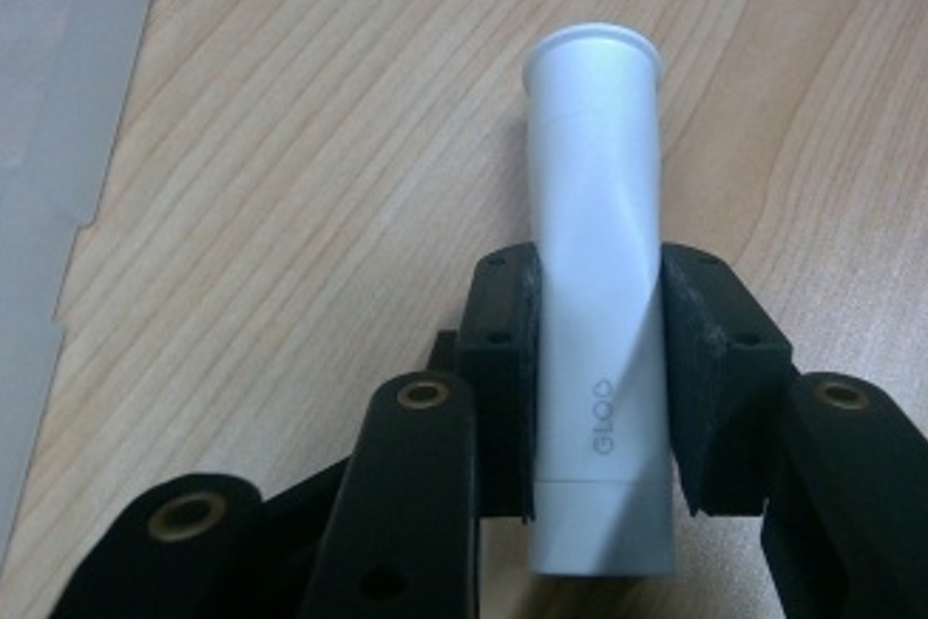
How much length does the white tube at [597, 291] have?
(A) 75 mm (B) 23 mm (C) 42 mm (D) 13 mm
A
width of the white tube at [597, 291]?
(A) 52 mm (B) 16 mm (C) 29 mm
B
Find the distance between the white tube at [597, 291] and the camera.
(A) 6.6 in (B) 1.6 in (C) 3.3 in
C
